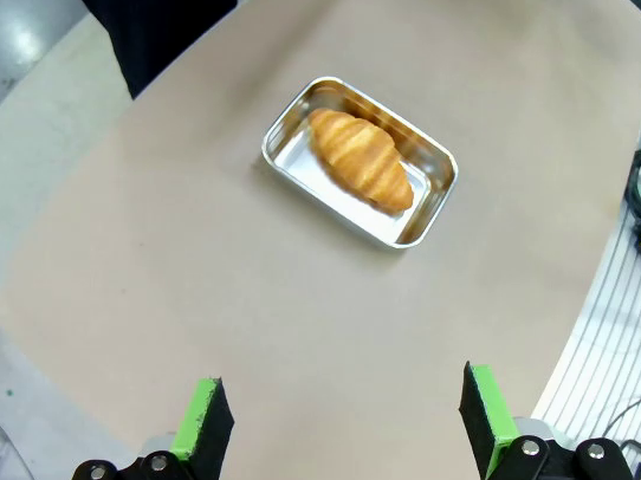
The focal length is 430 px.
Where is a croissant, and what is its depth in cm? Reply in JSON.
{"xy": [357, 153], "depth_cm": 43.5}
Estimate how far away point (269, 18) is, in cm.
50.3
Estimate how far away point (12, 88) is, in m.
1.317
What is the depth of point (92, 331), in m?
0.393
